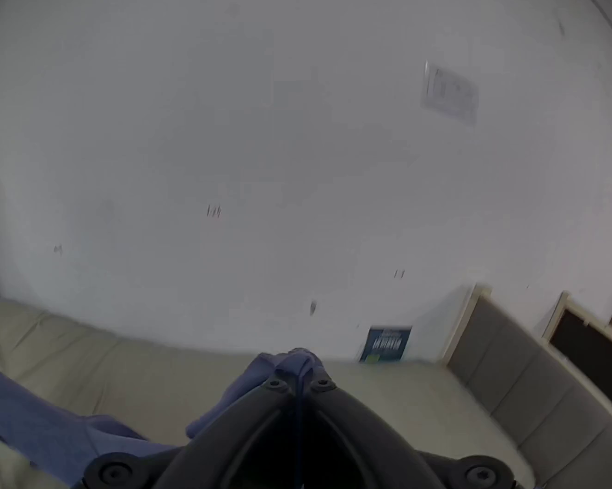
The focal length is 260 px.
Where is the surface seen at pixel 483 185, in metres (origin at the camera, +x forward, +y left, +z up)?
(0.767, -0.614, 0.213)

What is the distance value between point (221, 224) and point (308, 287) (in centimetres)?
32.8

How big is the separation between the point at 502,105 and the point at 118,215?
1348 millimetres

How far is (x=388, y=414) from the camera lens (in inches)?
24.05

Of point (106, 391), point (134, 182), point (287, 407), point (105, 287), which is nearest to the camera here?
point (287, 407)

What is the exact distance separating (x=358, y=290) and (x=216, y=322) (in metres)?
0.479

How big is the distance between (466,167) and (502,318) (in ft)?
1.649

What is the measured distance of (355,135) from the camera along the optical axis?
69.3 centimetres

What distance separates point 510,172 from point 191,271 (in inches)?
45.68

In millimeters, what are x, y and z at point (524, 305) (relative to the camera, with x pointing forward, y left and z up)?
(965, -1067, -280)

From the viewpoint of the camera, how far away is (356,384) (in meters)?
0.734

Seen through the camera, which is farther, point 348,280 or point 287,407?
point 348,280

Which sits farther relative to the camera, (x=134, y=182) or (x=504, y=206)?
(x=504, y=206)

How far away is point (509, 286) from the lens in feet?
2.990

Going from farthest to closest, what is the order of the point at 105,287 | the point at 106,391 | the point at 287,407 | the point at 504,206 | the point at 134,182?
the point at 504,206 → the point at 105,287 → the point at 134,182 → the point at 106,391 → the point at 287,407

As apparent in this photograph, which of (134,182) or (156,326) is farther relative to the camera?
(156,326)

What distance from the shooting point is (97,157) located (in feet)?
2.041

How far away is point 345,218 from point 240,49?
22.87 inches

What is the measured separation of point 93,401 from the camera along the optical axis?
436 mm

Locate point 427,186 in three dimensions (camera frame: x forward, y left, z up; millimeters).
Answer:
(754, -379, 183)

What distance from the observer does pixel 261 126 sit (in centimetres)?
66.4

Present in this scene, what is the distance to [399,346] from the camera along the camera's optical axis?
3.006 ft

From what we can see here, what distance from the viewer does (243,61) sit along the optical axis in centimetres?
60.2
